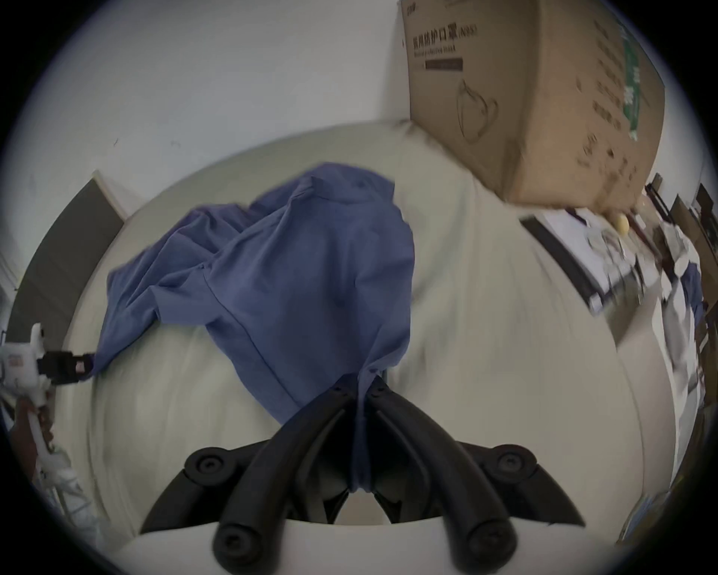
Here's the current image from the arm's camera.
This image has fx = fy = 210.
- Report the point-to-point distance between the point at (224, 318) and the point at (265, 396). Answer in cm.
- 7.8 centimetres
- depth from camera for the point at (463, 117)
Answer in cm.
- 28.4 centimetres
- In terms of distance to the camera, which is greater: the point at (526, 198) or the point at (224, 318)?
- the point at (526, 198)
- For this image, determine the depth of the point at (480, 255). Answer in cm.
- 19.7 centimetres
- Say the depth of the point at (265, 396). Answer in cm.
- 13.3 centimetres
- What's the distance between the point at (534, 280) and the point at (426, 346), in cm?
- 14.2 centimetres
